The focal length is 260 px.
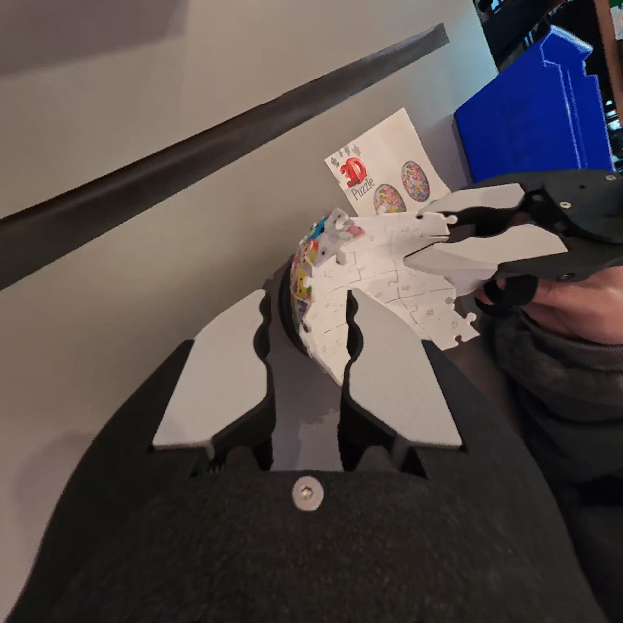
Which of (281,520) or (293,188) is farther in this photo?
(293,188)

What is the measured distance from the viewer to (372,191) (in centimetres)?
25.0

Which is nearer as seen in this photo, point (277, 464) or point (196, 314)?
point (196, 314)

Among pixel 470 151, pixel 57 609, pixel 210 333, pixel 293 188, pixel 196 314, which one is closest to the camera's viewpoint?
pixel 57 609

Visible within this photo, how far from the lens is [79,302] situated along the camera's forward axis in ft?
0.420

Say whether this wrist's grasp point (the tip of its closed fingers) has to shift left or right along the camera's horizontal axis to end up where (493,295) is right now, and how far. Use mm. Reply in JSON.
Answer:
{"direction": "right", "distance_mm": 148}

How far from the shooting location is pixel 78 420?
4.91 inches

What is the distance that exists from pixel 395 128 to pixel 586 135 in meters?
0.354

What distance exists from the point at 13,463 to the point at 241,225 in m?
0.161

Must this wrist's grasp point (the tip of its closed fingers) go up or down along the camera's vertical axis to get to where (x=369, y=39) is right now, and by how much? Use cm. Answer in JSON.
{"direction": "up", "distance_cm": 26.5}

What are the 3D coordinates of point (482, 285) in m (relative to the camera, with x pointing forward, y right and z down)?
(0.216, 0.142, -0.022)

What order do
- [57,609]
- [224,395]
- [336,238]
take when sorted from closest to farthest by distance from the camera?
[57,609] → [224,395] → [336,238]

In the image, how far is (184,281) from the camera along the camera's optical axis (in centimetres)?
15.5

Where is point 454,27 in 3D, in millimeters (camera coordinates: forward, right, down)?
(364, 199, -397)

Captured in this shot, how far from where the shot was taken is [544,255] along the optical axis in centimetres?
15.9

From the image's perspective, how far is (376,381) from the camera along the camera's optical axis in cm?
7.7

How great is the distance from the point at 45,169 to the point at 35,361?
91 mm

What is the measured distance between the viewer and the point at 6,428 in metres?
0.112

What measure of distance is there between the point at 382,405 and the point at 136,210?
0.159 metres

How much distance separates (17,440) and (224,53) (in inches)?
9.85

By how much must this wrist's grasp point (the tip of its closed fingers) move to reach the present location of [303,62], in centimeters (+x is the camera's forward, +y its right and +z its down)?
(7.2, -0.5, -19.5)

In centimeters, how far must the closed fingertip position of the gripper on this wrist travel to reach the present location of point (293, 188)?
10.4

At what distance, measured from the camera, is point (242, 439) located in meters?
0.068

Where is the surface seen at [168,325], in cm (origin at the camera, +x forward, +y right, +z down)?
(14.8, -8.1, 0.8)

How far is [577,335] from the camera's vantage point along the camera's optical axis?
21.6 cm

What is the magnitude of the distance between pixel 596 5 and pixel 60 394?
1.744 metres

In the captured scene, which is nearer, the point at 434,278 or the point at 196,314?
the point at 196,314
